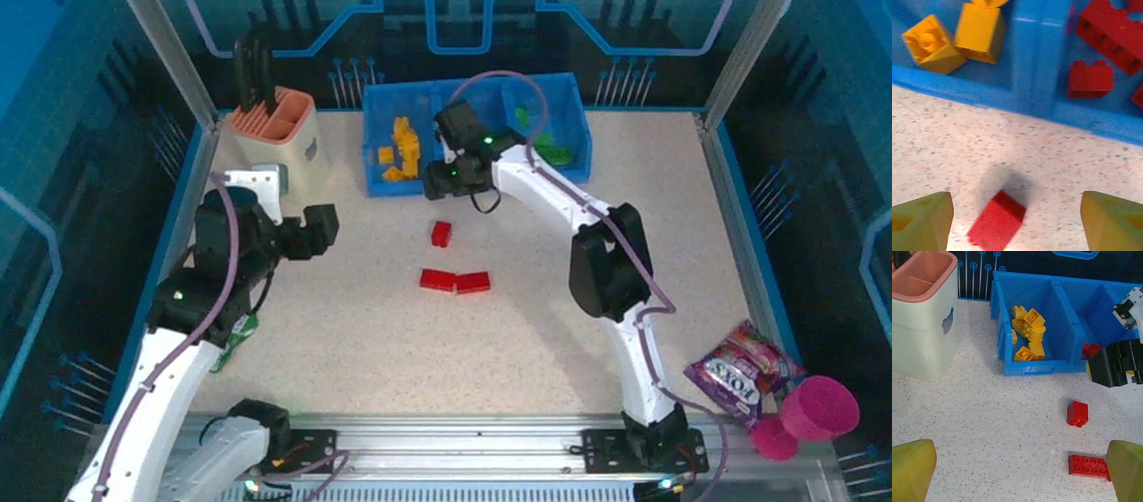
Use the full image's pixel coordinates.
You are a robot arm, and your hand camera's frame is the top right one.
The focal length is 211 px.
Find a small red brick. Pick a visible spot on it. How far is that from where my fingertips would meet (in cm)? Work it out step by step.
Where the fingertips would meet: pixel (1016, 202), depth ≈ 9.3 cm
Small red brick: pixel (997, 225), depth ≈ 16.6 cm
Ahead = object depth - fingertip depth = 16.6 - 9.3 = 7.3 cm
Right of the fingertips ≈ -1.4 cm
Down from the fingertips ≈ 4.5 cm
Straight-line distance = sqrt(ahead^2 + right^2 + down^2) = sqrt(7.3^2 + (-1.4)^2 + 4.5^2) = 8.7 cm
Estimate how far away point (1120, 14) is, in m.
0.157
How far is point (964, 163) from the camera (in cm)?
20.7
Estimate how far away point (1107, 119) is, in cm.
13.2
